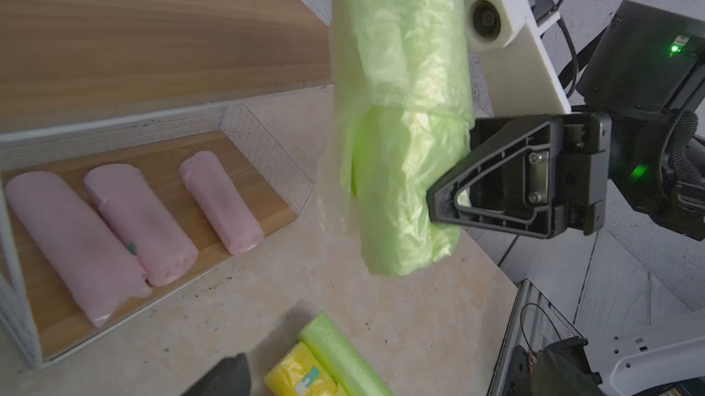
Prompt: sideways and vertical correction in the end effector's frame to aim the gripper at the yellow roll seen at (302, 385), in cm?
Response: In the tool frame, pointing the fingers straight at the yellow roll seen at (302, 385) calls for a shift of 8.0 centimetres left and 21.3 centimetres down.

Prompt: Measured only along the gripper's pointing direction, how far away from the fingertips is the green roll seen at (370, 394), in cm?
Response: Estimated 14.8 centimetres.

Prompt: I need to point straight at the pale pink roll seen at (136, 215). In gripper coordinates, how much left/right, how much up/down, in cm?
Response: The sideways and vertical offset from the gripper's axis to the pale pink roll seen at (136, 215) is 24.5 centimetres left and 7.6 centimetres down.

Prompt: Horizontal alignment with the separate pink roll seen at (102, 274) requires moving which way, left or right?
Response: left

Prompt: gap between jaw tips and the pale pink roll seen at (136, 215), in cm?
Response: Distance is 32.9 centimetres.

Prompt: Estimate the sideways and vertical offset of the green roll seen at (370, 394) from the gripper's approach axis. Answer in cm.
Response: Aligning the claw with the green roll seen at (370, 394) in the end effector's frame takes 1.4 centimetres left and 25.3 centimetres down.

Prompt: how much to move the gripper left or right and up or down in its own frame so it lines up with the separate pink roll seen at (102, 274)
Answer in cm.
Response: The gripper should go 24.0 centimetres left and 9.4 centimetres down.

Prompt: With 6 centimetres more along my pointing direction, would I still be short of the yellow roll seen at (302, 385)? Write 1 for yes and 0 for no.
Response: 1

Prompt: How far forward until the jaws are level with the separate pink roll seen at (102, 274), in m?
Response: Roughly 0.147 metres ahead of the tips.

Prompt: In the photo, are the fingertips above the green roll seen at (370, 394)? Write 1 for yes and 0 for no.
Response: 1.

